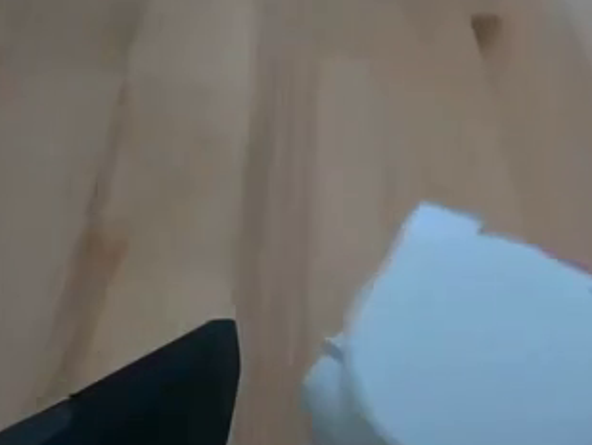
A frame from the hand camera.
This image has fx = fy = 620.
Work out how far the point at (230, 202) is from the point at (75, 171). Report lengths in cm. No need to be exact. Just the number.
5
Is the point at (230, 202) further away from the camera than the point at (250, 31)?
no
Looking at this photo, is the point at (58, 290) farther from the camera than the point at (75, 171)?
no
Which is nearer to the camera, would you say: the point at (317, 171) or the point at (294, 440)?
point at (294, 440)
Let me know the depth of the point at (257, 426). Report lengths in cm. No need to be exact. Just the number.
16
